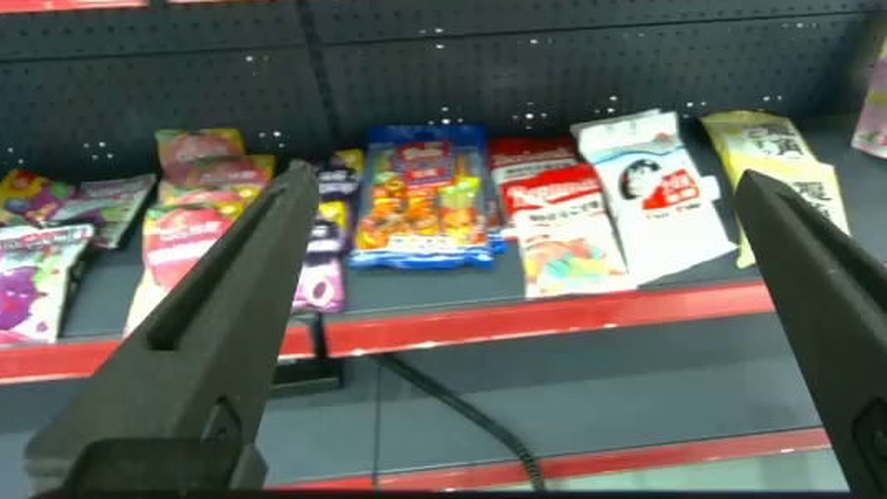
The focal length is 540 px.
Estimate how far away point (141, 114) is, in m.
0.711
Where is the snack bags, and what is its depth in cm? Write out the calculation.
Pixel: (425, 194)
Opposite edges: (362, 196), (493, 196)
Size in pixels = 493 - 362 = 131 px
Actual size ≈ 16.2 cm
Distance = focal length · actual size / size in pixels = 540 · 16.2 / 131 = 66.8 cm
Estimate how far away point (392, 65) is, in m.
0.693
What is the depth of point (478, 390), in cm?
92.9
